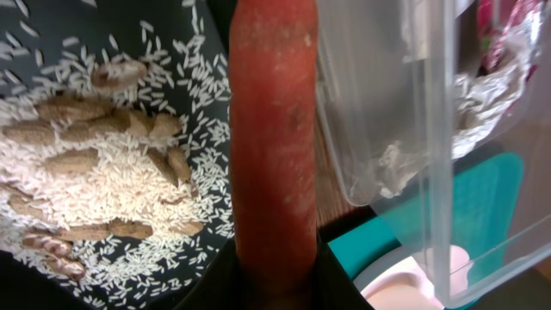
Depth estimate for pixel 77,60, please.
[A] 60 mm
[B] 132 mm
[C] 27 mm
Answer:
[B] 132 mm
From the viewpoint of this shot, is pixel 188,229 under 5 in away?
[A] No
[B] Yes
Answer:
[A] No
